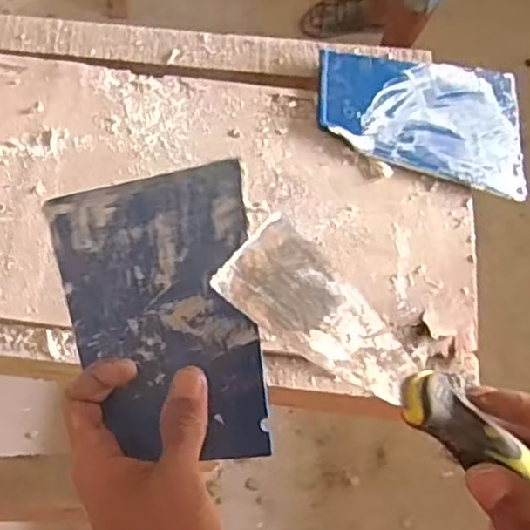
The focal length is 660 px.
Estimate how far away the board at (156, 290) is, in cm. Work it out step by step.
Edge pixels: (168, 172), (204, 460)
Physical span ≈ 14.5 cm
Span in pixels = sqrt((204 - 168)^2 + (460 - 172)^2) = 290 px
Depth = focal length * physical span / span in pixels = 660 * 14.5 / 290 = 33.0 cm
